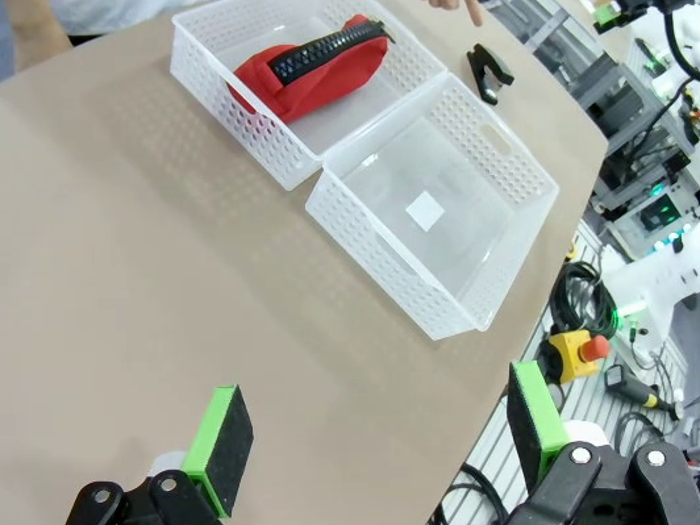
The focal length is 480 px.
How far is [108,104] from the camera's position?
16.53 inches

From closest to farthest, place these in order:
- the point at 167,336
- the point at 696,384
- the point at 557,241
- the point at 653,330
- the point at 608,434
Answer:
the point at 167,336
the point at 557,241
the point at 608,434
the point at 653,330
the point at 696,384

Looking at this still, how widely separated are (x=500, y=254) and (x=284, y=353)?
28.9 cm

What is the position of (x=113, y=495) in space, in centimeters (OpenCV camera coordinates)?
(-5.1, 5.1, 8.7)

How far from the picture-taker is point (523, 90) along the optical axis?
0.83 metres

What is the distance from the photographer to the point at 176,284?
1.261 feet

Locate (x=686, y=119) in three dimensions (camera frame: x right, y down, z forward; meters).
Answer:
(1.801, -0.748, 2.019)

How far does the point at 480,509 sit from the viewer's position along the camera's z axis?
578 millimetres

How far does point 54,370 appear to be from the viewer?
30.7 cm

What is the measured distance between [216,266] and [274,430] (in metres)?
0.15

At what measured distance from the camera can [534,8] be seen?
322.7 centimetres

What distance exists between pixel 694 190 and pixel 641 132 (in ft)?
1.45

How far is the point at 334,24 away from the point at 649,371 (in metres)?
0.90

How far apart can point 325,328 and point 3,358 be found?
280 mm

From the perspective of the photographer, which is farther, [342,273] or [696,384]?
[696,384]

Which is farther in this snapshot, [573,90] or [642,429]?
[573,90]

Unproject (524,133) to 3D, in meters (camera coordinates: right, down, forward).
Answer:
(0.297, -0.217, 0.754)

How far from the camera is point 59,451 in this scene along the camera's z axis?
28.5 centimetres

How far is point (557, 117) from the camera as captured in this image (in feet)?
2.79

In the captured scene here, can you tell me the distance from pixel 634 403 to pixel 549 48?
2.25m

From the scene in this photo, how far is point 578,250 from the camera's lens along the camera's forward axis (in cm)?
90.6

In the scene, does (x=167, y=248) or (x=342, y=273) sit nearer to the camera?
(x=167, y=248)

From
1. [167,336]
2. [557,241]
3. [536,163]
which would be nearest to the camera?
[167,336]
